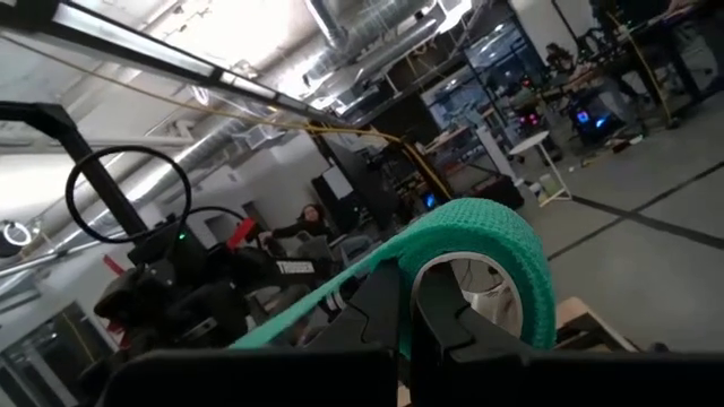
Question: Is the teal fabric at (475,254) in excess of 0.1 ft from the lens? (Y/N)
Answer: Y

Question: the camera and the spot at pixel (566,159) less than 30 ft apart? (Y/N)
Answer: Y

Question: what is distance between the teal fabric at (475,254) and the spot at pixel (425,310)
In feet, please.
Answer: 0.1 ft

